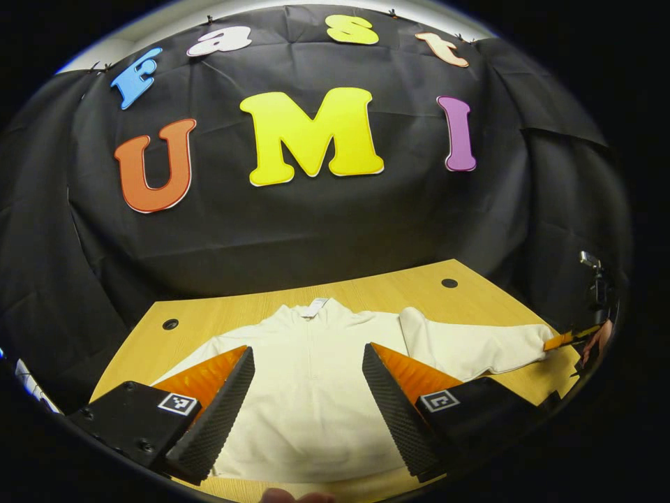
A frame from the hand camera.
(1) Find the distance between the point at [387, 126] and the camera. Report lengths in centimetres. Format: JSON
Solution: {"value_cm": 49.2}
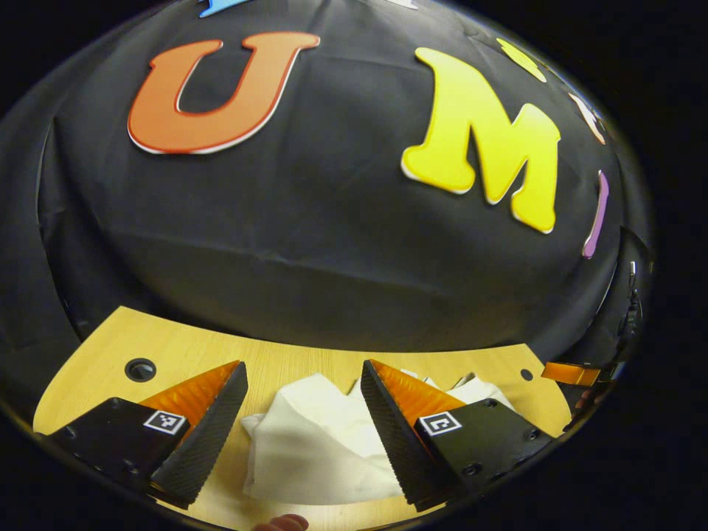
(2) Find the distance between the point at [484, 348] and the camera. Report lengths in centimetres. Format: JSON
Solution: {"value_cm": 50.1}
